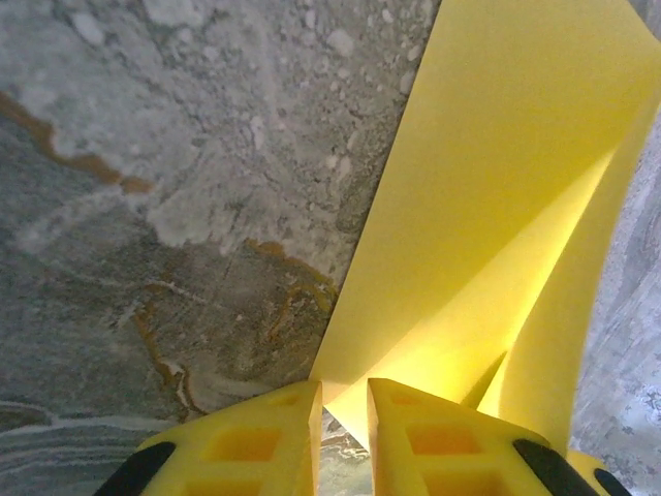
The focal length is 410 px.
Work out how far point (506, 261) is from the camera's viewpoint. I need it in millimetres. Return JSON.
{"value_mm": 117}
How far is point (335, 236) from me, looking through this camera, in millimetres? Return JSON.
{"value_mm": 74}
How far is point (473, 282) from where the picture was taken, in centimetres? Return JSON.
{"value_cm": 11}
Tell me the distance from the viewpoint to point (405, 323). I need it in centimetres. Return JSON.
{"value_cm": 10}
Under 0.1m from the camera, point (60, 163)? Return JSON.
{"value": true}
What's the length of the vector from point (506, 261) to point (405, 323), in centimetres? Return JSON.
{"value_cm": 4}
